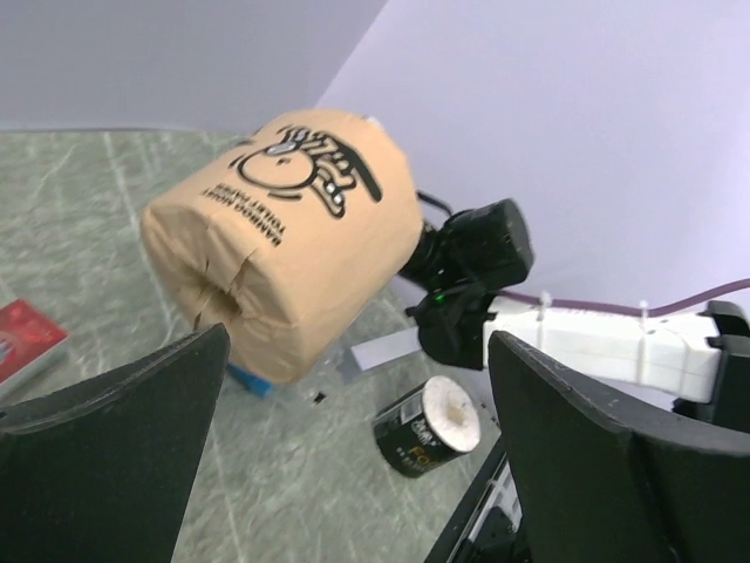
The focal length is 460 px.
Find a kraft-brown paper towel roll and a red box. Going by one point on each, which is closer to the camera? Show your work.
Kraft-brown paper towel roll: pixel (274, 243), depth ≈ 17.8 cm
Red box: pixel (32, 340), depth ≈ 39.3 cm
Depths: 17.8 < 39.3
Closer to the camera: kraft-brown paper towel roll
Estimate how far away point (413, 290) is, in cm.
86.9
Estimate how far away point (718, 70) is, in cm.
55.5
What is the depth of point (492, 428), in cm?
79.9
